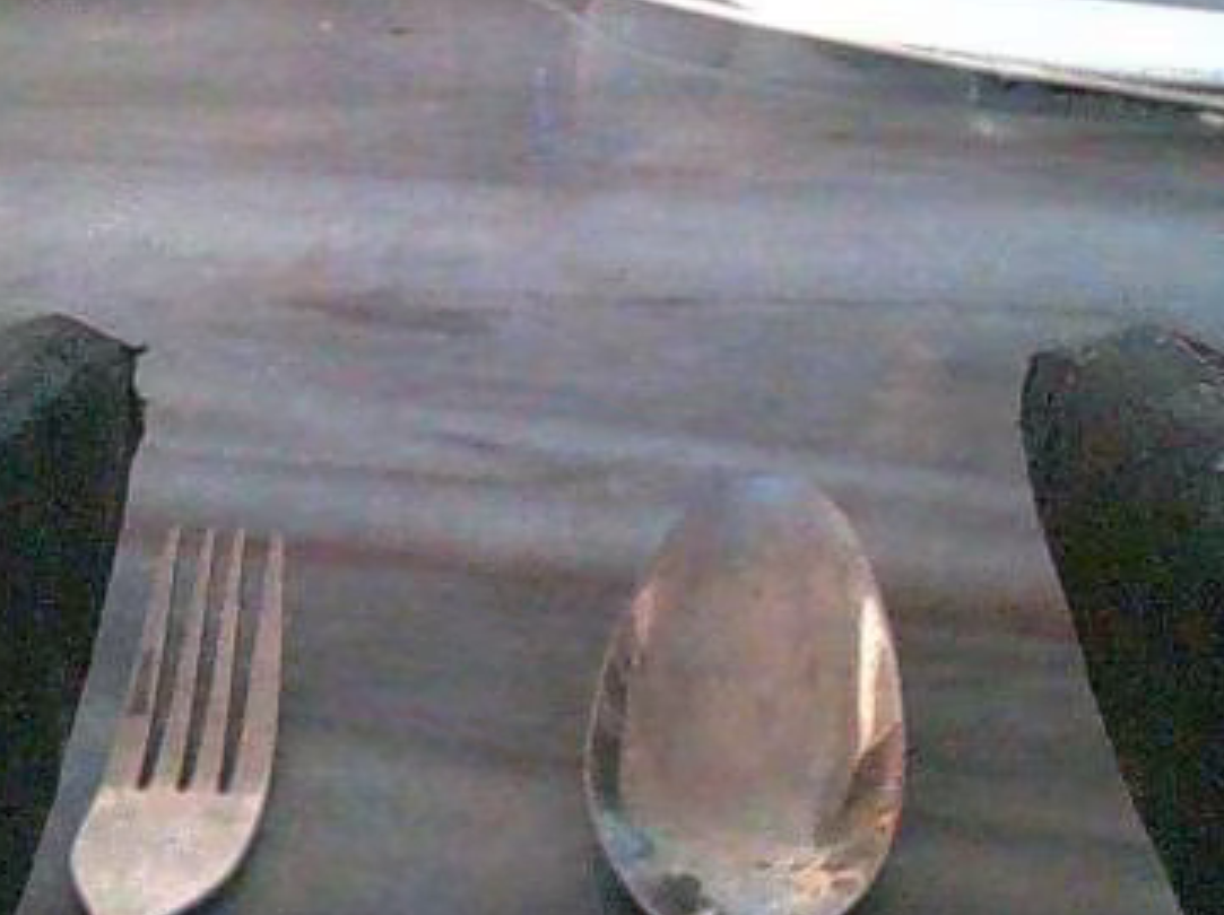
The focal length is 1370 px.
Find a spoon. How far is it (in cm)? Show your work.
Position in the image: (744, 713)
Opposite edges: (591, 813), (900, 813)
Span in pixels = 900 − 591 = 309 px
Actual span ≈ 4.0 cm
Distance from the camera = focal length × actual span ÷ span in pixels = 1370 × 4.0 ÷ 309 = 17.7 cm
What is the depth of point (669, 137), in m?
0.357
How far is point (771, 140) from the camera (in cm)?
35.1
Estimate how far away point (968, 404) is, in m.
0.251
